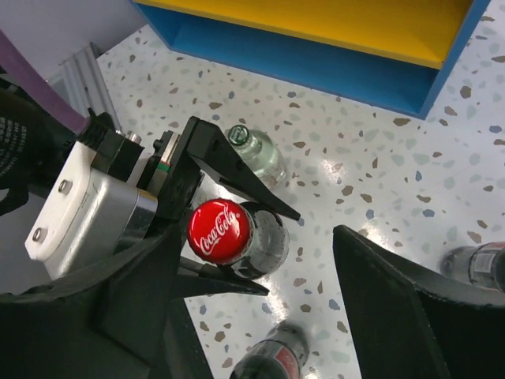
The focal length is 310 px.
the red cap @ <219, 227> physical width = 2.6 centimeters
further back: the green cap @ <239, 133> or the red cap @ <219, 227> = The green cap
